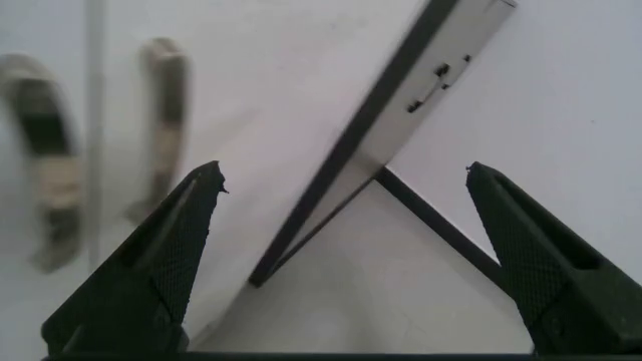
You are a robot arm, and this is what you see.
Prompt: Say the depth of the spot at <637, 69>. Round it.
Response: The depth is 0.63 m.

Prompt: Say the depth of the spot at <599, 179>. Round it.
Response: The depth is 0.74 m.

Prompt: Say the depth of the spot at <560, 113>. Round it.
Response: The depth is 0.73 m.

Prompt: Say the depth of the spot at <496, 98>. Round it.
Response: The depth is 0.80 m.

